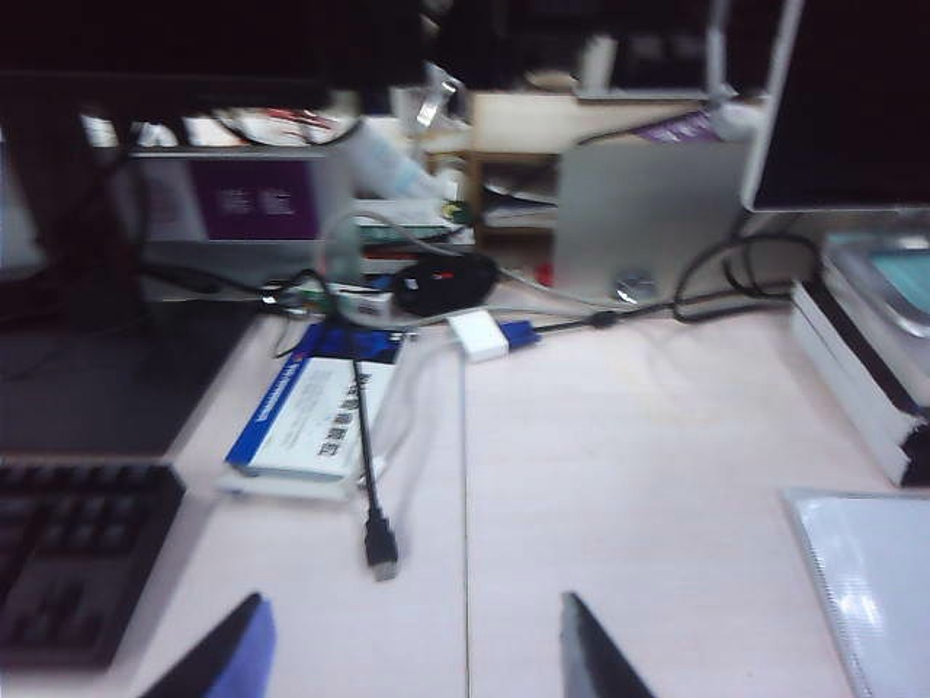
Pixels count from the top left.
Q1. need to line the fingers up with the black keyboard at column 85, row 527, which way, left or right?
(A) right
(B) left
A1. (B)

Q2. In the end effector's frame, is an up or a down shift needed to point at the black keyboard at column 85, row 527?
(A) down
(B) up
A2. (A)

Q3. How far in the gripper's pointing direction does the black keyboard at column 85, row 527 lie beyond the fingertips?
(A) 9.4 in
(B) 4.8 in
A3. (A)

